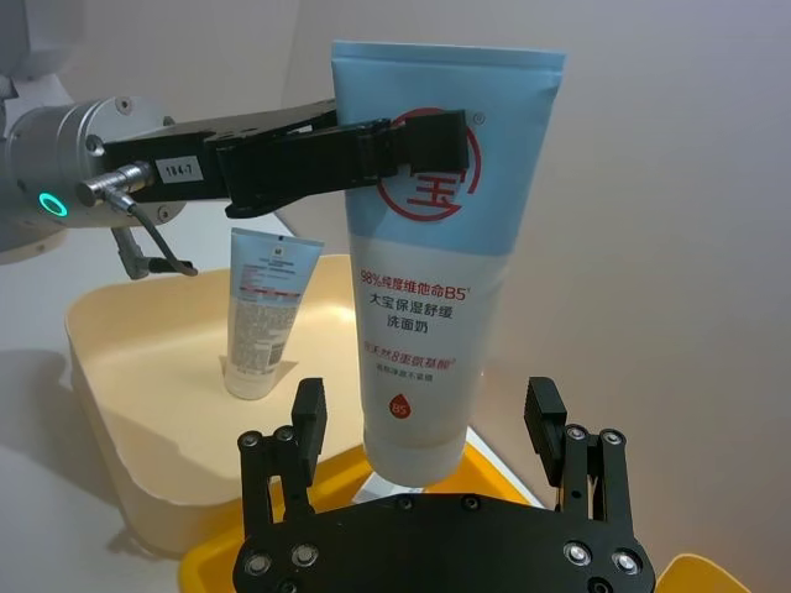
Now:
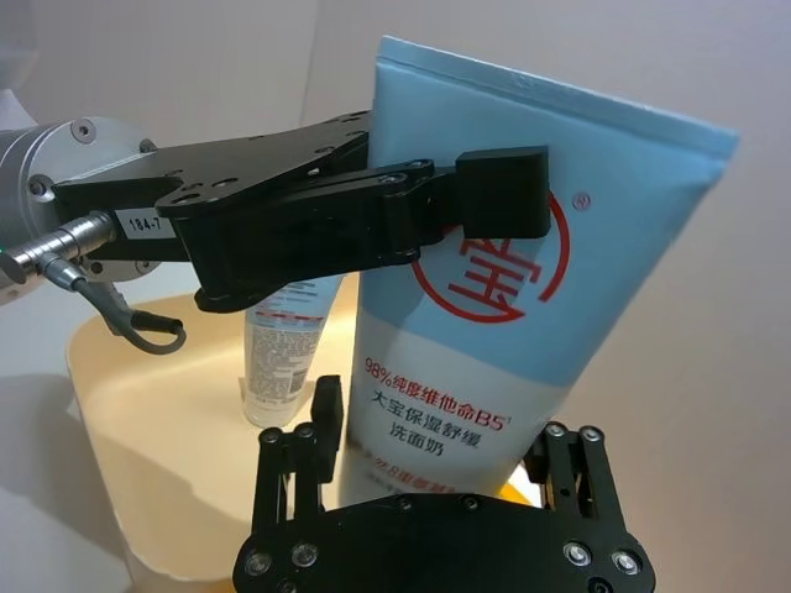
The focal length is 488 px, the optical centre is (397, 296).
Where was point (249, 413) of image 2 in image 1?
[229, 385]
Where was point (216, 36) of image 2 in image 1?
[200, 45]
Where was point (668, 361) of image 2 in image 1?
[600, 330]
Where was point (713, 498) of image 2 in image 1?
[639, 447]
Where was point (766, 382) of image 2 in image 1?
[677, 341]
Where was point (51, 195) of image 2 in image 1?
[101, 151]
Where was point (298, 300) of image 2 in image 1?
[277, 277]
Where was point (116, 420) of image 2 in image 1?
[107, 390]
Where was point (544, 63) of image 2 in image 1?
hidden
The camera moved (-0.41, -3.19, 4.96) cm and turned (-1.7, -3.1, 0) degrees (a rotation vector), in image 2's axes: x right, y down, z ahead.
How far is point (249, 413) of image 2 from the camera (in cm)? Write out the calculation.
Same point in image 1: (229, 385)
Lens distortion: small
Without the rotation = (229, 385) rotated by (1.7, 3.1, 0) degrees = (259, 369)
Parallax in y = 369 - 413 = -44 px
Pixels from centre = 369 - 296 = 73 px
Depth = (focal length · move down - pixels from centre · move ahead) / parallax = (488 · (-3.19) - 73 · 4.96) / (-44) = (-1556.72 - 362.08) / (-44) = -1918.8 / (-44) = 43.6 cm
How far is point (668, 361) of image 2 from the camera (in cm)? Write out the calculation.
Same point in image 1: (600, 330)
Lens distortion: small
Without the rotation = (600, 330) rotated by (1.7, 3.1, 0) degrees = (631, 316)
Parallax in y = 316 - 361 = -45 px
Pixels from centre = 316 - 296 = 20 px
Depth = (focal length · move down - pixels from centre · move ahead) / parallax = (488 · (-3.19) - 20 · 4.96) / (-45) = (-1556.72 - 99.2) / (-45) = -1655.92 / (-45) = 36.8 cm
